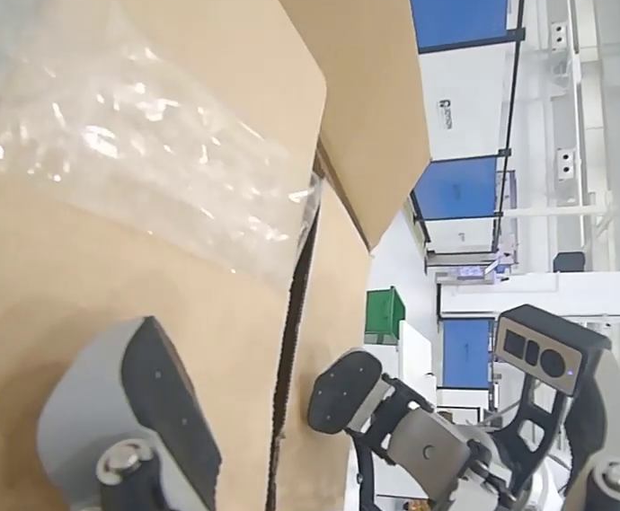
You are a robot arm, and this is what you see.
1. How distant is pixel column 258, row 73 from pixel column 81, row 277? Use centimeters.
approximately 12.9cm
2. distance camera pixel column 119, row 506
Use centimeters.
approximately 6.9cm
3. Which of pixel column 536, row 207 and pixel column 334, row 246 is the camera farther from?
pixel column 536, row 207
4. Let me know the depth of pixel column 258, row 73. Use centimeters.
approximately 21.0cm
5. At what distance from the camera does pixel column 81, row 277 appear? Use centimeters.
approximately 12.0cm
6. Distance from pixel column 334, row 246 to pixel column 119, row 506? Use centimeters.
approximately 26.6cm
